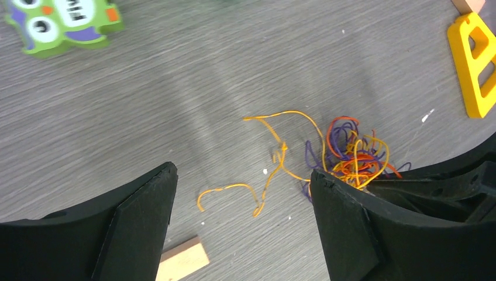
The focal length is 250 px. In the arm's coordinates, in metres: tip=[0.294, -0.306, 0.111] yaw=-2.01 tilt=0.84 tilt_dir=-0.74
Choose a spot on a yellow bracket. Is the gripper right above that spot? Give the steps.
Yellow bracket: at (472, 60)
Where the gripper would land: (211, 152)
Gap right in the image ≈ 0.332 m
Gap up in the image ≈ 0.109 m
Image right, in the arm's axes = (cos(yaw), sin(yaw)) = (cos(-2.01), sin(-2.01)) = (-0.425, -0.905)
Image up, in the arm's axes = (-sin(yaw), cos(yaw)) = (0.905, -0.425)
Move = gap right × image right + gap up × image up = 0.332 × (-0.425, -0.905) + 0.109 × (0.905, -0.425) = (-0.042, -0.347) m
Goal = tip + move = (0.294, -0.306) + (-0.042, -0.347) = (0.252, -0.653) m
Length of the move = √((-0.042)² + (-0.347)²) = 0.350 m
Lined up (within 0.02 m)? 0.350 ≥ 0.02, so no
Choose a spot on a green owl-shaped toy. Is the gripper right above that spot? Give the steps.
Green owl-shaped toy: at (57, 24)
Where the gripper would land: (211, 152)
Gap right in the image ≈ -0.113 m
Gap up in the image ≈ 0.098 m
Image right, in the arm's axes = (cos(yaw), sin(yaw)) = (cos(-2.01), sin(-2.01)) = (-0.425, -0.905)
Image up, in the arm's axes = (-sin(yaw), cos(yaw)) = (0.905, -0.425)
Move = gap right × image right + gap up × image up = -0.113 × (-0.425, -0.905) + 0.098 × (0.905, -0.425) = (0.137, 0.061) m
Goal = tip + move = (0.294, -0.306) + (0.137, 0.061) = (0.431, -0.245) m
Length of the move = √(0.137² + 0.061²) = 0.150 m
Lined up (within 0.02 m)? 0.150 ≥ 0.02, so no
